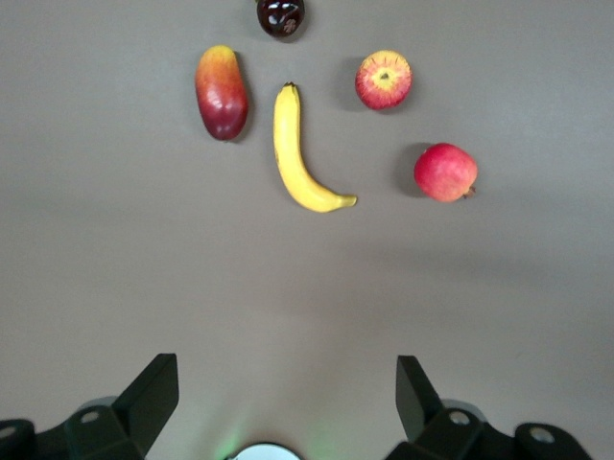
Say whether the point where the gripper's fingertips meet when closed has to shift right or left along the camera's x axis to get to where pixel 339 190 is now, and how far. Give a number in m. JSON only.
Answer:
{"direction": "right", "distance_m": 0.054}

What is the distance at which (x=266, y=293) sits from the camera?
2.016 feet

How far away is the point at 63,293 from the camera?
2.109 feet

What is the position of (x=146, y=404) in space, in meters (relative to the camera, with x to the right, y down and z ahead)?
(-0.054, 0.056, 0.122)

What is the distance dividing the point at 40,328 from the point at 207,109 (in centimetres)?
51.5

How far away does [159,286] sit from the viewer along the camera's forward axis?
0.625 m

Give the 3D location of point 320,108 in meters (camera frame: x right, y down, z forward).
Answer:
(0.015, -0.179, 0.530)

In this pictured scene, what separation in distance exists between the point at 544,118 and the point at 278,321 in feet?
1.640

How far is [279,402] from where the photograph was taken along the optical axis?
67.1 centimetres

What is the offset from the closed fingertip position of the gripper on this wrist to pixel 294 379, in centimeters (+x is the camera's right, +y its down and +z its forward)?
(-1.8, 19.4, 49.1)

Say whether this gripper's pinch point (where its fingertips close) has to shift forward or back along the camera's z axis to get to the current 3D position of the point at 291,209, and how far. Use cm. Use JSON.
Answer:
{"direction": "forward", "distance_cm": 40.8}

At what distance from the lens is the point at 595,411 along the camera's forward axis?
2.045ft

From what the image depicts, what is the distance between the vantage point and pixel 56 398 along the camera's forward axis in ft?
2.317

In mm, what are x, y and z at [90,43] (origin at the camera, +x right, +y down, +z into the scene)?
(-314, -273, 528)

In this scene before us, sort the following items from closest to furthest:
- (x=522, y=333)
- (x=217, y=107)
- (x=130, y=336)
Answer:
1. (x=217, y=107)
2. (x=522, y=333)
3. (x=130, y=336)

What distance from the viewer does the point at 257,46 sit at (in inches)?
20.20

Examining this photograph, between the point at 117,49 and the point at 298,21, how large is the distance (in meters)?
0.268

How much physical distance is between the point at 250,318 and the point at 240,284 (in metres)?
0.064

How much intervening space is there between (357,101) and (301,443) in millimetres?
610

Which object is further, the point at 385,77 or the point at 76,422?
the point at 385,77

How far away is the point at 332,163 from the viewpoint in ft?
1.801

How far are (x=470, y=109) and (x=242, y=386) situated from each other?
1.924 feet

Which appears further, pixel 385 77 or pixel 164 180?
pixel 164 180

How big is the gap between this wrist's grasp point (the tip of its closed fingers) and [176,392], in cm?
4.7

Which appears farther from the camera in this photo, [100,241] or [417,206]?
[100,241]

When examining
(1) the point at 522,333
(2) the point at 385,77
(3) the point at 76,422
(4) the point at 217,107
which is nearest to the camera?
(3) the point at 76,422

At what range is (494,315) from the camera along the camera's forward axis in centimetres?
59.1
